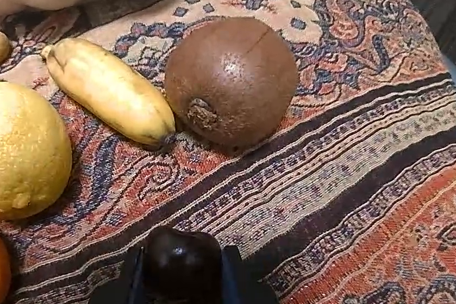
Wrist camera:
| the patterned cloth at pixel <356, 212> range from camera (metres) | 0.138 |
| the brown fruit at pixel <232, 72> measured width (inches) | 2.1 |
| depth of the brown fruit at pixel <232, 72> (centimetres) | 12.4 |
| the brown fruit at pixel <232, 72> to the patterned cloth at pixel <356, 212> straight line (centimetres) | 8.4 |
